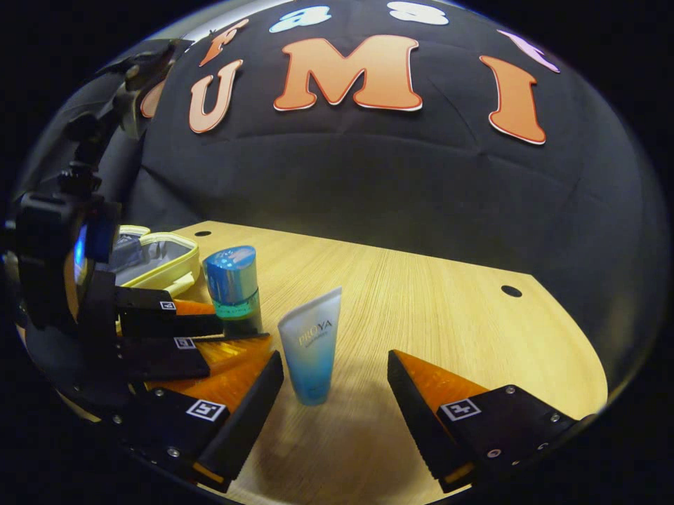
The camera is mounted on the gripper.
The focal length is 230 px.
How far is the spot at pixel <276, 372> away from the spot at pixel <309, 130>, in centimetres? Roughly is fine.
55 cm.
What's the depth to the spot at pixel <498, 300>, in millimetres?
342 mm.
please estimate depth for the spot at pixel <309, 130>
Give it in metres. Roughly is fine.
0.47 m.
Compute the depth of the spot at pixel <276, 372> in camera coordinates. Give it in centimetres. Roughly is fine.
13 cm.
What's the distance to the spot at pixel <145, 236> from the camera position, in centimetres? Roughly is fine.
37 cm.
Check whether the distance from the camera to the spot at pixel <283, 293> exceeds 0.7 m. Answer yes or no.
No.
